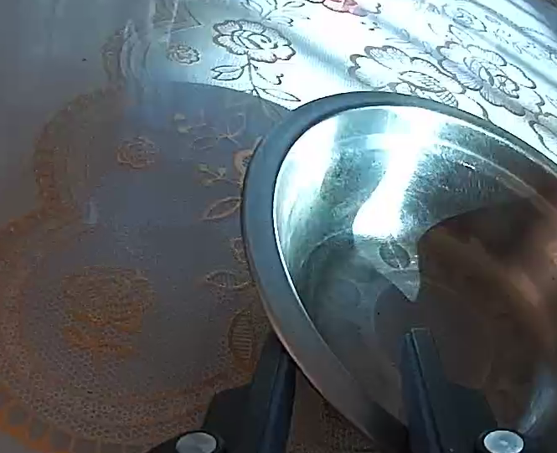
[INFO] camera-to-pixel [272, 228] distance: 0.134 meters
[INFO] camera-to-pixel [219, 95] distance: 0.279 meters
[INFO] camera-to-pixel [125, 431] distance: 0.151 meters
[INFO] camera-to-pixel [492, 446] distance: 0.073 meters
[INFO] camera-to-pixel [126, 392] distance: 0.160 meters
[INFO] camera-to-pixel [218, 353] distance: 0.180 meters
